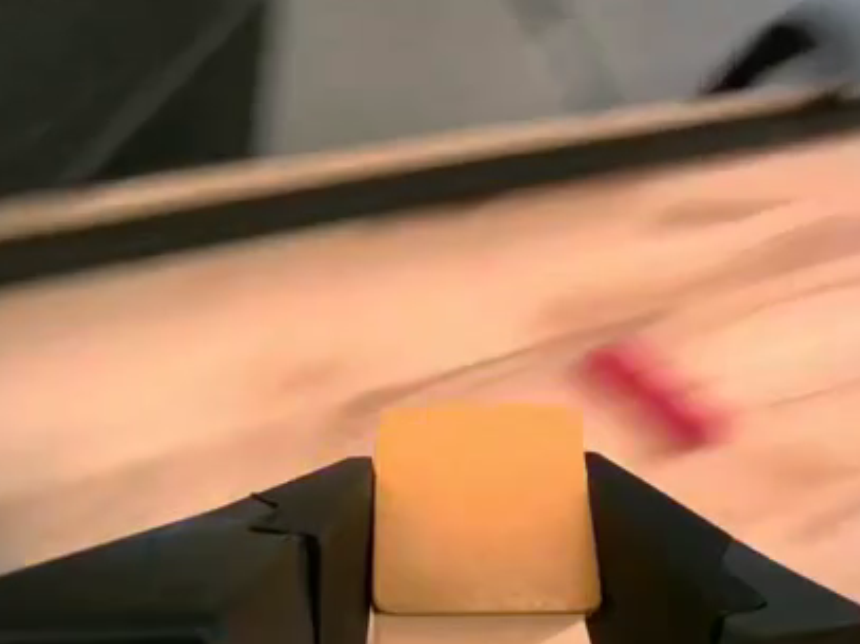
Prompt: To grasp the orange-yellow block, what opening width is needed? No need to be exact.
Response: It's about 3 centimeters across.

